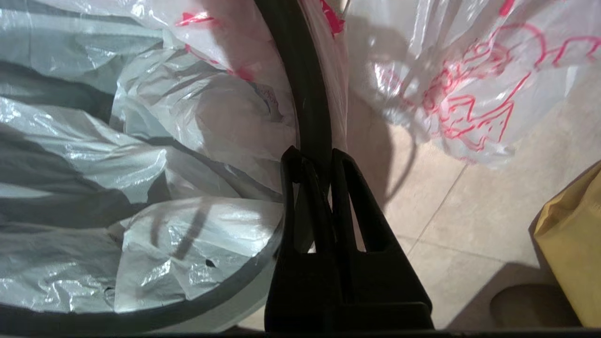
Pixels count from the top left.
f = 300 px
Between the surface at [65, 301] and the surface at [548, 127], the one that comes first in depth is the surface at [65, 301].
The surface at [80, 324] lies at roughly 16.8 cm from the camera.
From the lens, the surface at [154, 258] is about 17.3 cm away.
From the surface at [154, 258] to the surface at [548, 127] it is 47.5 cm.
